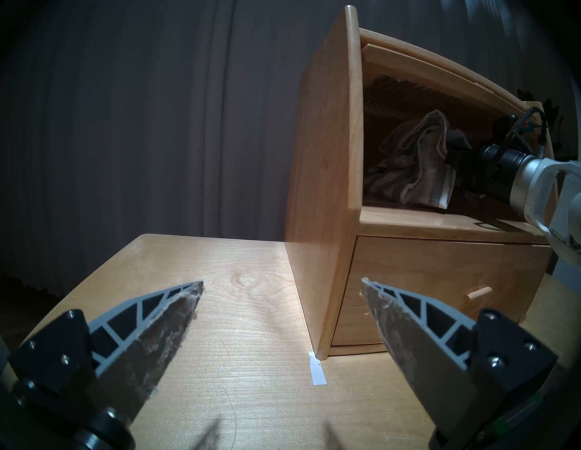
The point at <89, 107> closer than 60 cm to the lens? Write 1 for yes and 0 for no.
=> 0
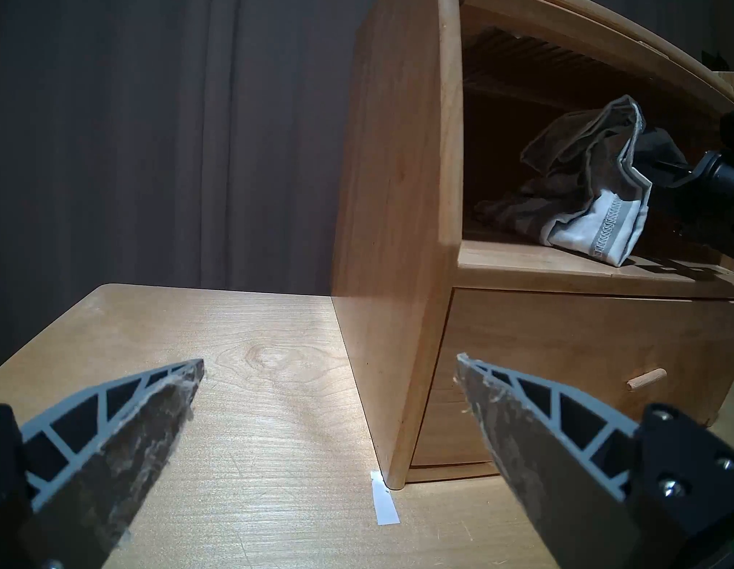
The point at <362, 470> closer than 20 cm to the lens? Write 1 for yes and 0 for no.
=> 0
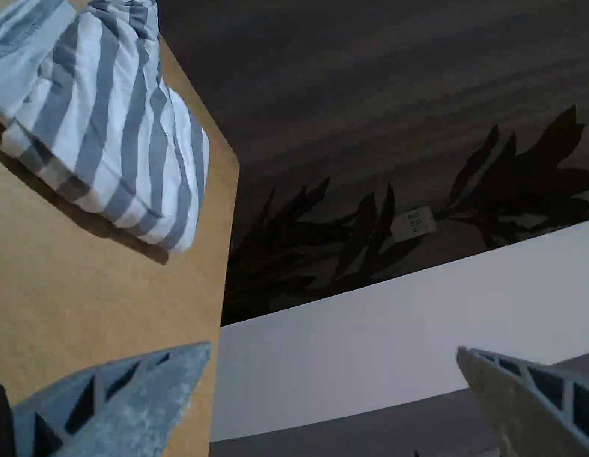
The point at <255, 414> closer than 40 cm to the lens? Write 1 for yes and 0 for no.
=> 0
